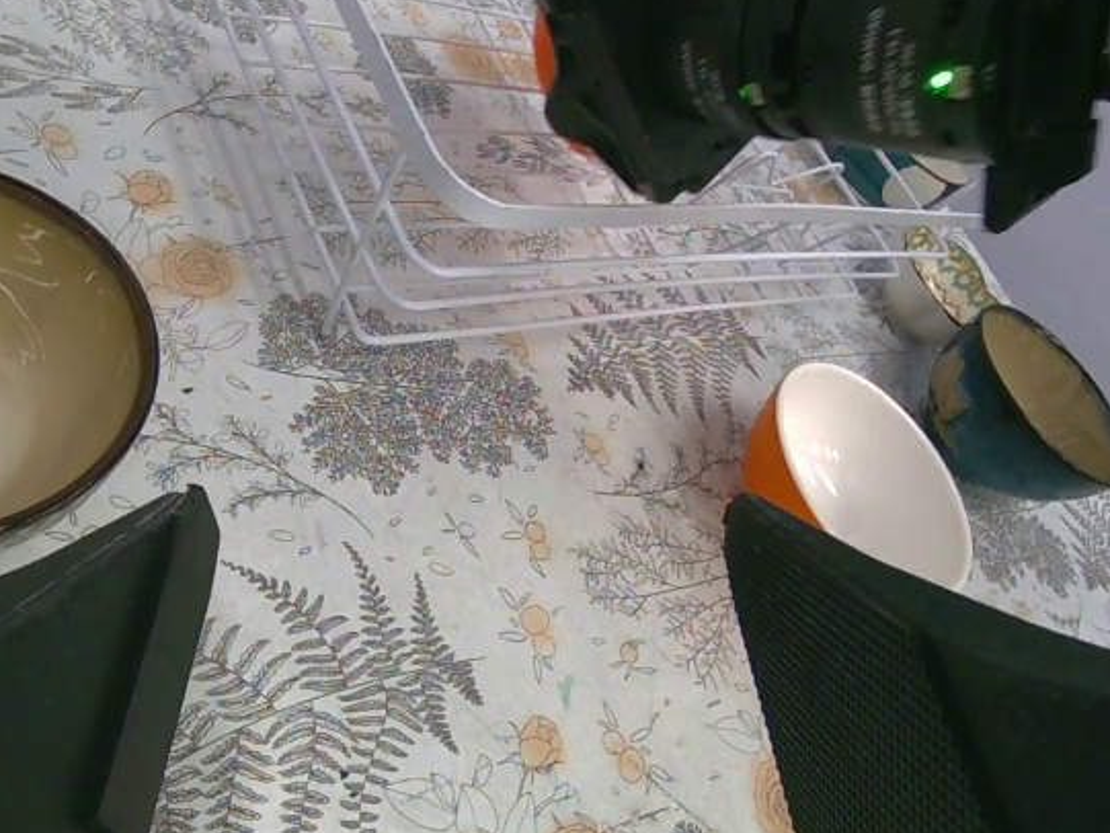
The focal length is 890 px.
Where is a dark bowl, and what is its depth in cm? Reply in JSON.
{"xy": [1018, 417], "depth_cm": 47.6}
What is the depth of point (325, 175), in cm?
37.3
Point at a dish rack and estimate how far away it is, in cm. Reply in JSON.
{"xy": [524, 208], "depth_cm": 25.7}
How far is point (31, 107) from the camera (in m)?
0.33
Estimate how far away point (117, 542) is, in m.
0.11
